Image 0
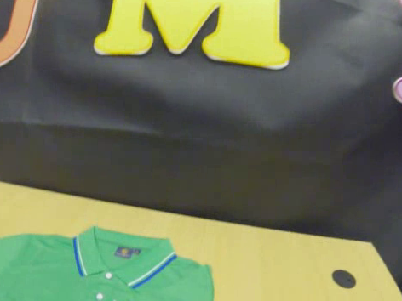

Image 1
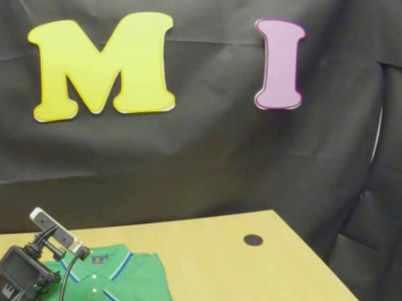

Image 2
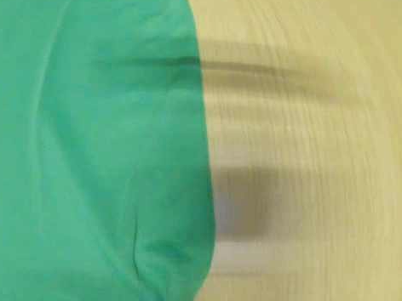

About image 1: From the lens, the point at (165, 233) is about 71cm away.
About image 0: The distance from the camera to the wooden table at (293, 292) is 37cm.
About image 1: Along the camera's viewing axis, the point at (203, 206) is 80cm out.
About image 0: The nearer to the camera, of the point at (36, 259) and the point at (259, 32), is the point at (36, 259).
